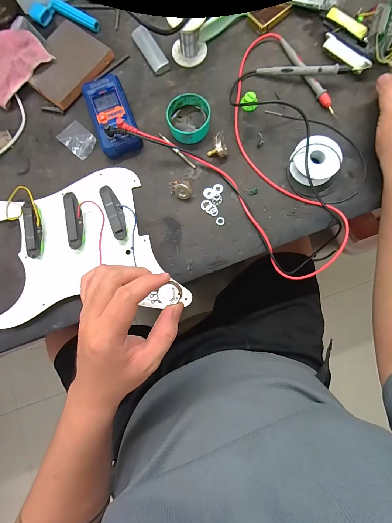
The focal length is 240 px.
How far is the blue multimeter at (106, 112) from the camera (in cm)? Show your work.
Edges: (97, 78), (123, 156)
True size: about 12.0 cm
Apparent size = sqrt((123 - 97)^2 + (156 - 78)^2) = 82 px
Distance from the camera = focal length * true size / apparent size = 240 * 12.0 / 82 = 35.1 cm
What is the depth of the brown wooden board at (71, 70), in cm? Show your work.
Edges: (93, 36), (40, 95)
True size: about 12.2 cm
Apparent size = sqrt((93 - 40)^2 + (95 - 36)^2) = 79 px
Distance from the camera = focal length * true size / apparent size = 240 * 12.2 / 79 = 37.1 cm
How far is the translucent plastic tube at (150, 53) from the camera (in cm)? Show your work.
Edges: (136, 28), (164, 72)
True size: about 8.3 cm
Apparent size = sqrt((164 - 136)^2 + (72 - 28)^2) = 52 px
Distance from the camera = focal length * true size / apparent size = 240 * 8.3 / 52 = 38.3 cm
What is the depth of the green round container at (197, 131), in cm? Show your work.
Edges: (188, 92), (188, 144)
True size: about 7.5 cm
Apparent size = 144 - 92 = 52 px
Distance from the camera = focal length * true size / apparent size = 240 * 7.5 / 52 = 34.6 cm
